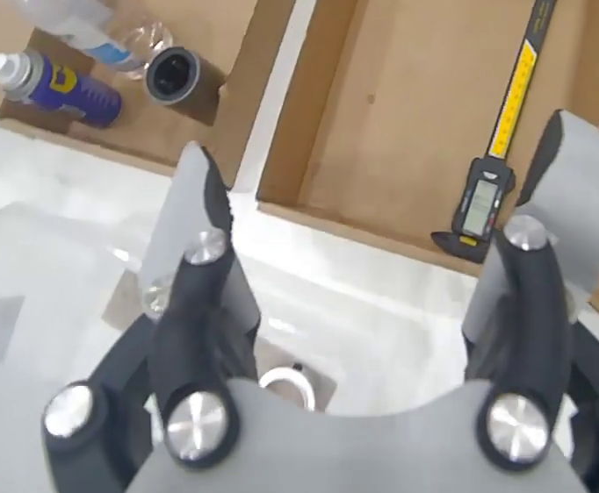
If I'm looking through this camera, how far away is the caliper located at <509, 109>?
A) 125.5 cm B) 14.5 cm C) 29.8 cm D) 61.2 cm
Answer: C) 29.8 cm
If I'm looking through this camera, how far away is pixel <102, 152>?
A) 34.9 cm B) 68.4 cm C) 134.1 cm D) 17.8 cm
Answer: A) 34.9 cm
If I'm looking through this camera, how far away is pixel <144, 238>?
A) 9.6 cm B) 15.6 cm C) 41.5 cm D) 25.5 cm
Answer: C) 41.5 cm
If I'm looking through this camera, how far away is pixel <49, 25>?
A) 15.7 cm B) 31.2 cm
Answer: B) 31.2 cm
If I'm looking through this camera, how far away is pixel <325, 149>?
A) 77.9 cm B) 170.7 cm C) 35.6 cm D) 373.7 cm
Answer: C) 35.6 cm
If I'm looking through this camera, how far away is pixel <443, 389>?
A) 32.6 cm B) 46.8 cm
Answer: A) 32.6 cm
